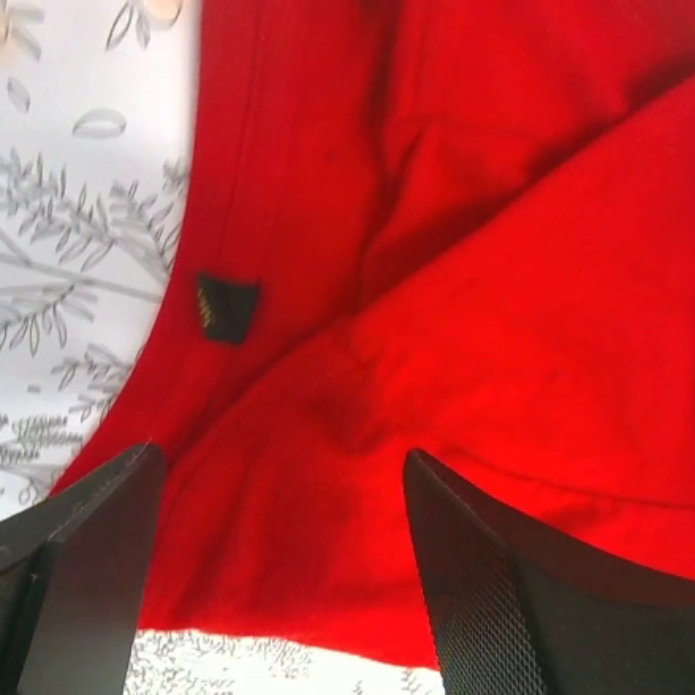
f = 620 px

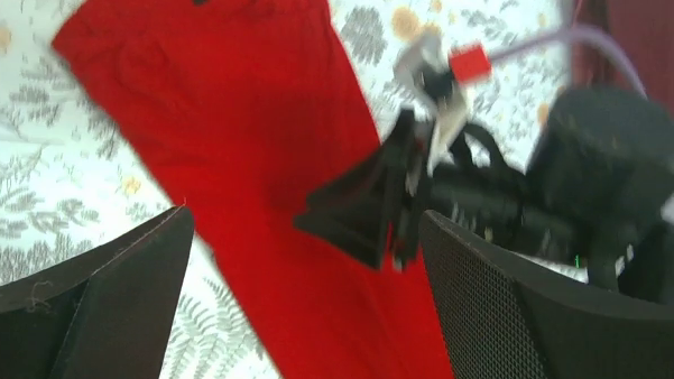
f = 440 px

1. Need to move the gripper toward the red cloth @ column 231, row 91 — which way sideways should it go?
left
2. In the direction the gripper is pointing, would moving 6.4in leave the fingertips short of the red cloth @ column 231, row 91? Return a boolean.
true
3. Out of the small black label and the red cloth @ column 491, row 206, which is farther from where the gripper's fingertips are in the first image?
red cloth
